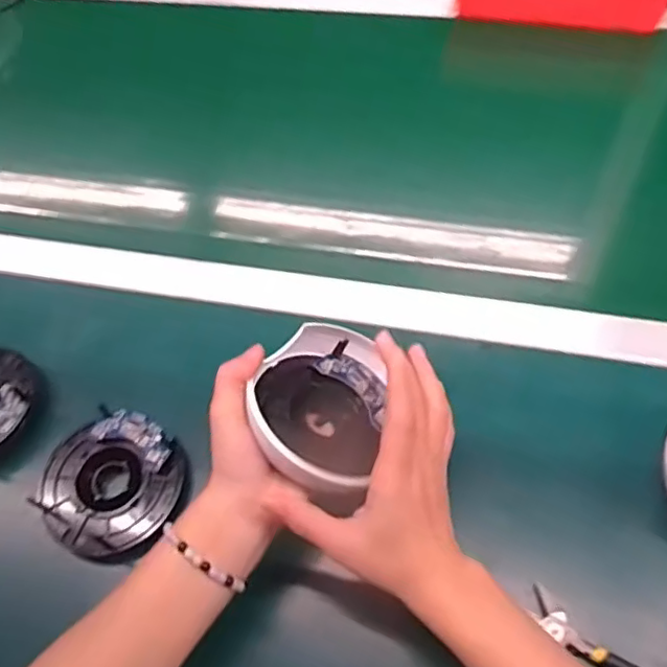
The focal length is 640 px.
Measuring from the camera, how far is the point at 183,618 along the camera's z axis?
35.3 cm

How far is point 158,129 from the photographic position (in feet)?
2.842

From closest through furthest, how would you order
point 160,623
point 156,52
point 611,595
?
point 160,623, point 611,595, point 156,52

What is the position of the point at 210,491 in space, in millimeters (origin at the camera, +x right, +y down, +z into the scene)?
(-72, 93, 375)

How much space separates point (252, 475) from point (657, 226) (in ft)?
3.341

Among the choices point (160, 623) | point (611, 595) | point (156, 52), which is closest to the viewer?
point (160, 623)

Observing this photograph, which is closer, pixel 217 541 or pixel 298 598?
pixel 217 541

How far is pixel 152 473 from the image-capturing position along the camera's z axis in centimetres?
45.8

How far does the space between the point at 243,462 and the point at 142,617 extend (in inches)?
3.81

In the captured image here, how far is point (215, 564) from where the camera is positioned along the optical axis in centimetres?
36.3

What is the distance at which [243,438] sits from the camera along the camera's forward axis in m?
0.376

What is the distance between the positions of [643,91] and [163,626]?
0.855m

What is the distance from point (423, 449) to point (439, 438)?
0.062ft

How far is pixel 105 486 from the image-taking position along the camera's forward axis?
46.7cm

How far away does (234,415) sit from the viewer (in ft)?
1.237

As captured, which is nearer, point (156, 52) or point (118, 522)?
point (118, 522)

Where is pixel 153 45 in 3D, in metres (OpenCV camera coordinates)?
(-0.227, -0.362, 0.803)

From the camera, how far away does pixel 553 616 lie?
0.401 m

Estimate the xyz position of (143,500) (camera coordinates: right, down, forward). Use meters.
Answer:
(-0.134, 0.118, 0.453)

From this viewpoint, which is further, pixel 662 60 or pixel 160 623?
pixel 662 60

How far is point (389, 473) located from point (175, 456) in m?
0.183

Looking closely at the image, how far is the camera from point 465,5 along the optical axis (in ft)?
2.447

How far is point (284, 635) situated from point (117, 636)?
0.431 feet
